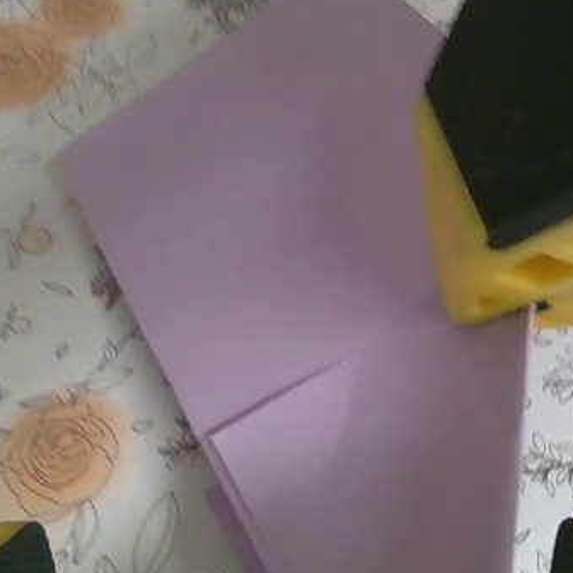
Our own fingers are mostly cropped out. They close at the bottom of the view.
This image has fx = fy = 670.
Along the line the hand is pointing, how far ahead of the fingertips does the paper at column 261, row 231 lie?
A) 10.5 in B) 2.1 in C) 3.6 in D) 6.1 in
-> C
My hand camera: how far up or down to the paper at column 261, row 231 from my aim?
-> Up: 0.6 in
